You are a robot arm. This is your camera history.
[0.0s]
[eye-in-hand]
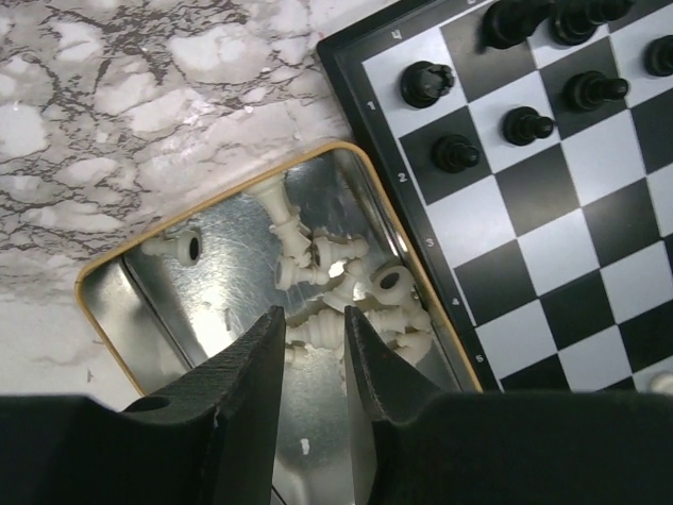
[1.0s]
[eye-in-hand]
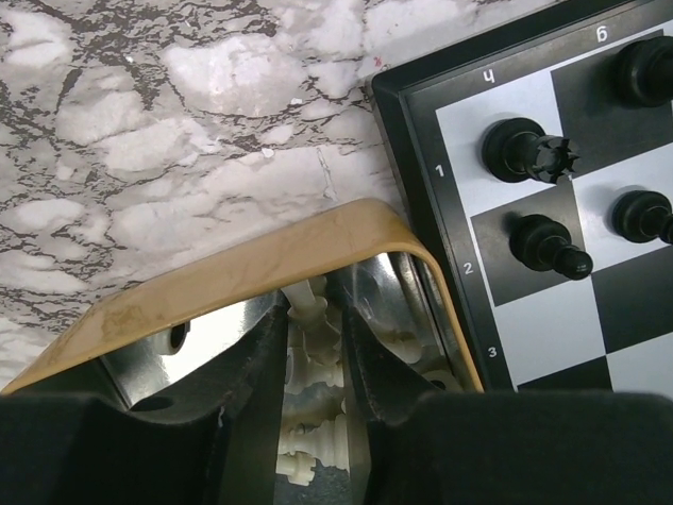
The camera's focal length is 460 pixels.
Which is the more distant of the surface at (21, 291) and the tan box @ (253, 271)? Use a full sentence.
Of the surface at (21, 291) and the tan box @ (253, 271), the one with the larger depth is the surface at (21, 291).

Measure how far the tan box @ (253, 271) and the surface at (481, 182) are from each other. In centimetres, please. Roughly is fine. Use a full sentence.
Measured point to point, the tan box @ (253, 271) and the surface at (481, 182) are 7 cm apart.

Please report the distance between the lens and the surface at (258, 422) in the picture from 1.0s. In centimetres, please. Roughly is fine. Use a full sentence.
The depth of the surface at (258, 422) in the picture from 1.0s is 10 cm.

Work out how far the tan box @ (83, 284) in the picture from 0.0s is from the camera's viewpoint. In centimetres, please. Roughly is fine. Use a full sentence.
The range from the camera to the tan box @ (83, 284) in the picture from 0.0s is 16 cm.

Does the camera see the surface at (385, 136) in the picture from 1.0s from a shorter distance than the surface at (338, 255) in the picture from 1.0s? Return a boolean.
False

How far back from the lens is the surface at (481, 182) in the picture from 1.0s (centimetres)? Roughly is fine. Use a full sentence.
Seen from the camera, the surface at (481, 182) in the picture from 1.0s lies at a depth of 13 cm.

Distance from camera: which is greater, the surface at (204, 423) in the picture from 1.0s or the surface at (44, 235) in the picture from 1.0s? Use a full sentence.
Between the surface at (204, 423) in the picture from 1.0s and the surface at (44, 235) in the picture from 1.0s, the object deeper in the scene is the surface at (44, 235) in the picture from 1.0s.

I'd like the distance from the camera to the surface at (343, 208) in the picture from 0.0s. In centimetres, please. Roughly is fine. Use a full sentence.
Measured from the camera, the surface at (343, 208) in the picture from 0.0s is 21 cm away.

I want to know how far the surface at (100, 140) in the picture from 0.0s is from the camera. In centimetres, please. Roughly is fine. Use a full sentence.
The camera's distance to the surface at (100, 140) in the picture from 0.0s comes out to 19 cm.

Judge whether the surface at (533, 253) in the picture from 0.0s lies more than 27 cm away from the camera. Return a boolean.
False

